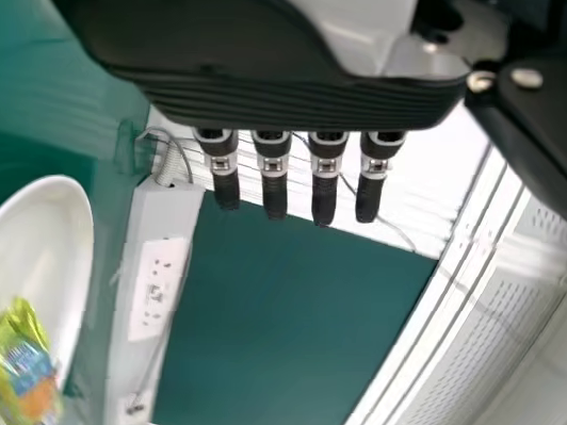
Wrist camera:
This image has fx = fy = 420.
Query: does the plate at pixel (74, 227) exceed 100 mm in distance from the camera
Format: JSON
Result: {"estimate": true}
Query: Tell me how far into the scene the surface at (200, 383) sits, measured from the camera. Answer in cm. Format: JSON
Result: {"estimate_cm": 74.7}
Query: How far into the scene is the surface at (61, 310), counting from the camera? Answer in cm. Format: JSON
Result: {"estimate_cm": 32.7}
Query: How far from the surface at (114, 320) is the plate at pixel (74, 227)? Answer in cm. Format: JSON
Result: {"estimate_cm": 31.3}
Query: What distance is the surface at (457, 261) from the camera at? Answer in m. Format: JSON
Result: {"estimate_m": 0.705}
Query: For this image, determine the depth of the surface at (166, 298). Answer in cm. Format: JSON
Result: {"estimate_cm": 62.5}
